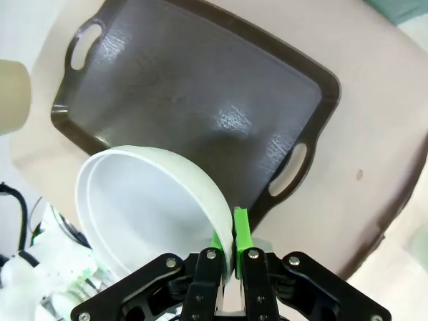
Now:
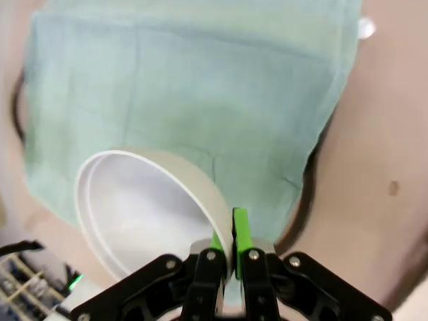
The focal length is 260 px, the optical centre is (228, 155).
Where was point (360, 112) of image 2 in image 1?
[346, 119]
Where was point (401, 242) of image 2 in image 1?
[359, 219]
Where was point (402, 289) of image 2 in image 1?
[356, 264]
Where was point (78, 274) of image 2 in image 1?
[40, 231]
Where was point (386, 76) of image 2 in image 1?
[366, 102]
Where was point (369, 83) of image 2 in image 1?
[355, 103]
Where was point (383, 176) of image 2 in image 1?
[353, 165]
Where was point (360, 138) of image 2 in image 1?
[343, 135]
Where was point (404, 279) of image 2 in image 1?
[358, 253]
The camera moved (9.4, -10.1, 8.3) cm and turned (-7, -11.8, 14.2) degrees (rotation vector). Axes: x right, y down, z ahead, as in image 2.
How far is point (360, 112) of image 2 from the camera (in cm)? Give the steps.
In image 1: (346, 119)
Lens distortion: too large to triangulate
Estimated depth ≈ 21.3 cm
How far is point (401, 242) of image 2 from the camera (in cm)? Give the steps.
In image 1: (359, 219)
Lens distortion: too large to triangulate
Estimated depth ≈ 23.3 cm
